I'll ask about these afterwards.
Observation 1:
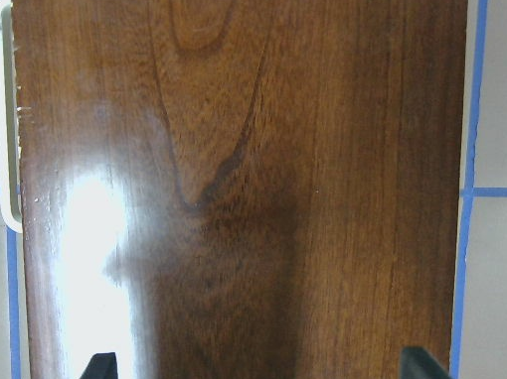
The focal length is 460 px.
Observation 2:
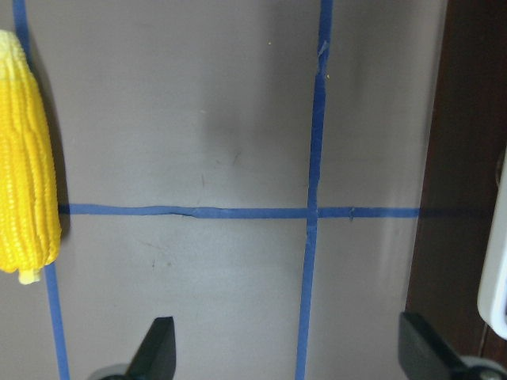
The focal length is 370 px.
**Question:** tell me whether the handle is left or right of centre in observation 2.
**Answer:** Right.

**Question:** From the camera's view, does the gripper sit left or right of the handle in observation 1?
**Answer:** Right.

